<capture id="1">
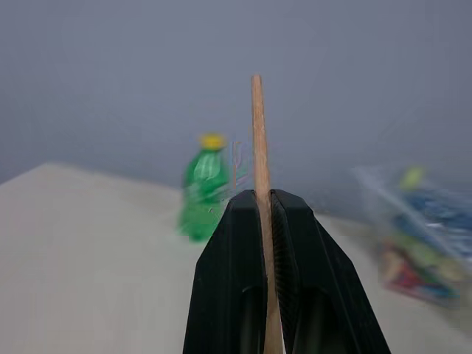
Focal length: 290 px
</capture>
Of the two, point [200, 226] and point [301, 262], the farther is point [200, 226].
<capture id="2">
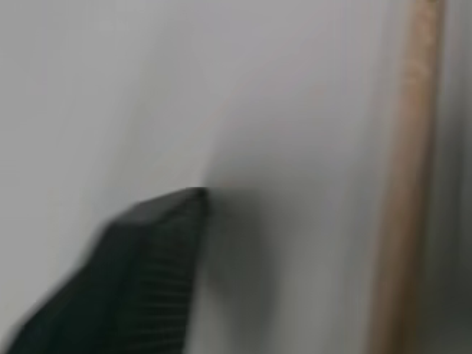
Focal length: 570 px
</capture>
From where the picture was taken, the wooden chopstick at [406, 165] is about 100 millimeters away.
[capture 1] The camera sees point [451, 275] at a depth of 337 millimeters.
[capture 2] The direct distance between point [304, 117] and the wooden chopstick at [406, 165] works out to 21 millimeters.
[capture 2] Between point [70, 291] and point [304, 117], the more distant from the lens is point [304, 117].
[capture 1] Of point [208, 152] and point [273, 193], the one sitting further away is point [208, 152].
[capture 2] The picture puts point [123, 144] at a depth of 113 millimeters.
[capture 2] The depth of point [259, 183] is 105 millimeters.
